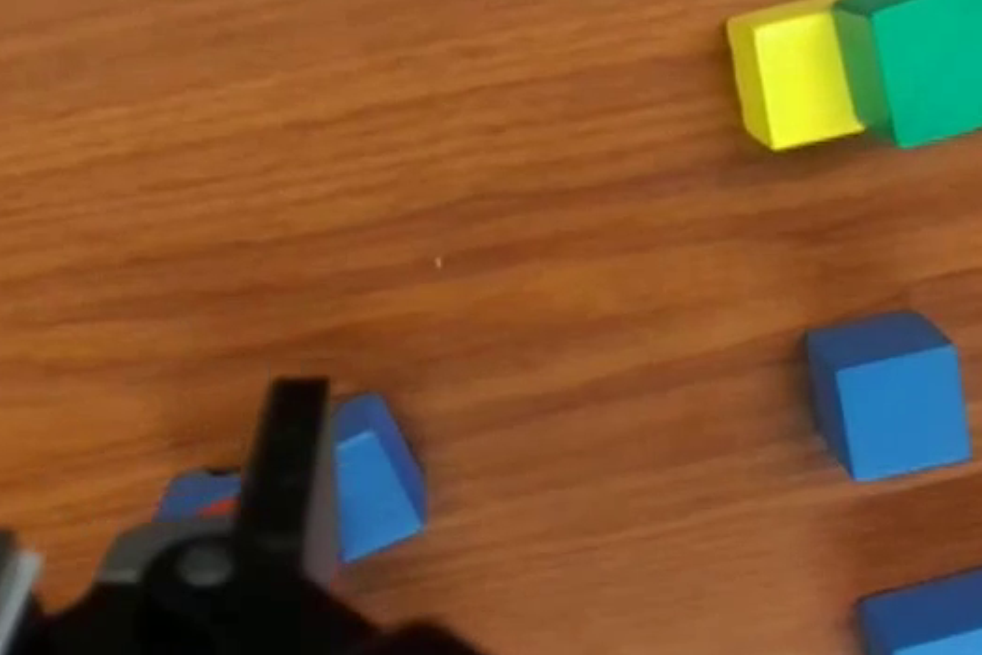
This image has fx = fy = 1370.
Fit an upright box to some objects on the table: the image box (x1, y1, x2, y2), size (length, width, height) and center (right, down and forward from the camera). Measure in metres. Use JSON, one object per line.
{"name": "blue block", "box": [805, 312, 971, 481], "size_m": [0.033, 0.032, 0.026], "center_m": [0.097, 0.016, 0.341]}

